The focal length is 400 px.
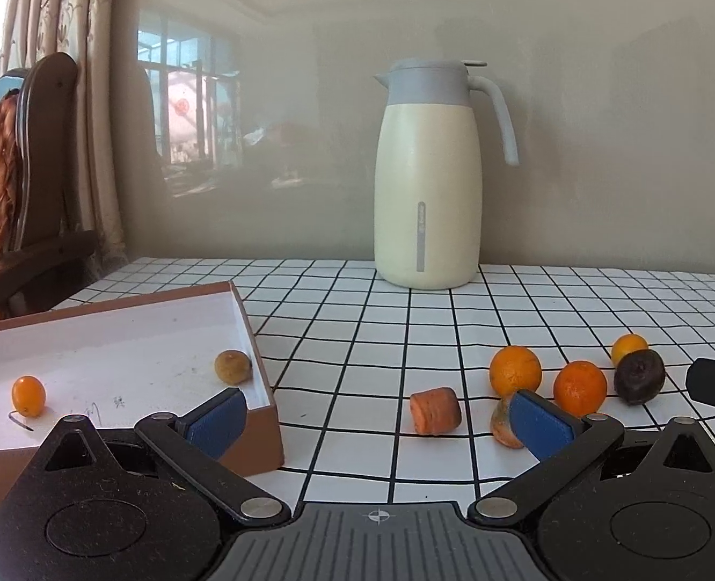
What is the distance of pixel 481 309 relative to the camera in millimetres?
411

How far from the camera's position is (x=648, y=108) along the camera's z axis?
1.473ft

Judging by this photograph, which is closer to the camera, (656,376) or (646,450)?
(646,450)

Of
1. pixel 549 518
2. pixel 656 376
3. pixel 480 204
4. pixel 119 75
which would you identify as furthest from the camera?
pixel 119 75

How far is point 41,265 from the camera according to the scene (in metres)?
0.462

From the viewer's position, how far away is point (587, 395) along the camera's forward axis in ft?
0.744

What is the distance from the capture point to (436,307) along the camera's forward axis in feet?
1.375

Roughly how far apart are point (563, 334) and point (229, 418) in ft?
1.092

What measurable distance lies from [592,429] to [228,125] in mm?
631

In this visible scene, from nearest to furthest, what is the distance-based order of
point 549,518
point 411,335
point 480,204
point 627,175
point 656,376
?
point 549,518 → point 656,376 → point 411,335 → point 480,204 → point 627,175

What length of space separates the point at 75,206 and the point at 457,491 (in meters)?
0.741

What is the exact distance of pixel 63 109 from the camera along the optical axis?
0.509 m

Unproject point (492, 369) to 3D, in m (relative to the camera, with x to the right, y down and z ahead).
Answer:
(0.093, 0.055, 0.264)

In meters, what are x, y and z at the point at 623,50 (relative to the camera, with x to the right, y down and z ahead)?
(0.395, -0.368, 0.426)

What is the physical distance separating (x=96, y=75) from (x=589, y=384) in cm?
81.5

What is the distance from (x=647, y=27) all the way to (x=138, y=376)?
31.60 inches

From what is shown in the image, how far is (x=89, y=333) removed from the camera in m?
0.331

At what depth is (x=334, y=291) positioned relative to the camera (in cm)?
47.1

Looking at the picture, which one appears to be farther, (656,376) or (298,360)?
(298,360)

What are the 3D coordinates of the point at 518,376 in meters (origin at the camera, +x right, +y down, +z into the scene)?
(0.106, 0.057, 0.248)

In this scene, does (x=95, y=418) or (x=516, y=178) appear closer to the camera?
(x=95, y=418)

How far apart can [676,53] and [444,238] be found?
52.1cm

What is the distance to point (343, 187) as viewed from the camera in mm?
579
